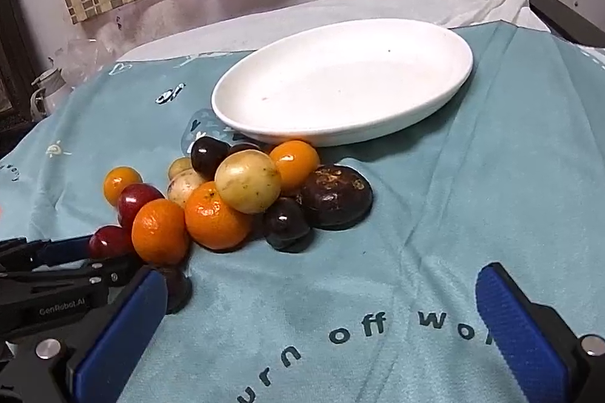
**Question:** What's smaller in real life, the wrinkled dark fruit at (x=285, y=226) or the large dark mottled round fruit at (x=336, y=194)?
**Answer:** wrinkled dark fruit

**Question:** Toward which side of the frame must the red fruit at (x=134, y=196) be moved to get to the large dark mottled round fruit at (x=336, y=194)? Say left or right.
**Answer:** right

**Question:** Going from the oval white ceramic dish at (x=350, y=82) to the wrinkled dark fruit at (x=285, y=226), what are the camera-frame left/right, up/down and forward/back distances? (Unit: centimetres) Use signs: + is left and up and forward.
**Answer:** [5.0, -12.1, -16.5]

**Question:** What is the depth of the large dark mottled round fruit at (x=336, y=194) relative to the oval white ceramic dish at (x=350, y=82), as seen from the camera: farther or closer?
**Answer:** closer

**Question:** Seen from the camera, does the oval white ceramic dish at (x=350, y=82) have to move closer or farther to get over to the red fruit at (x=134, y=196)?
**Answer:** closer

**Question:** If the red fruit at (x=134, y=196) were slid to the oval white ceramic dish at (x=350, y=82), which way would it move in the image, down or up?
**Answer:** up

